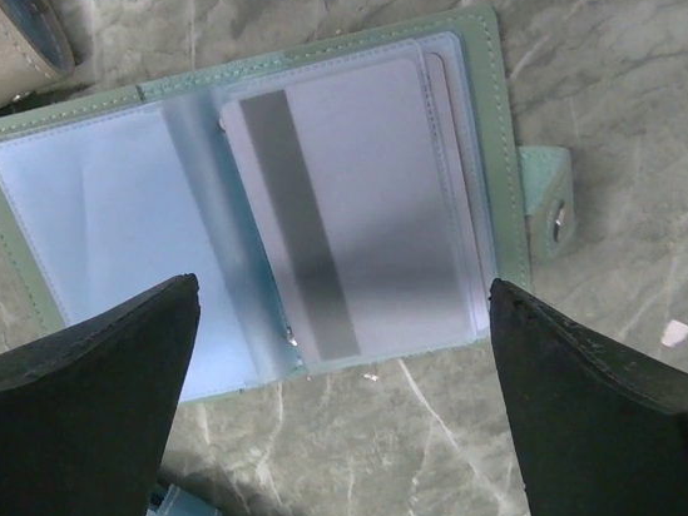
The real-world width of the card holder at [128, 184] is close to 9.9 cm.
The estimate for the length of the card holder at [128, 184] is 16.5 cm.
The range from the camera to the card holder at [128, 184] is 15.6 cm.
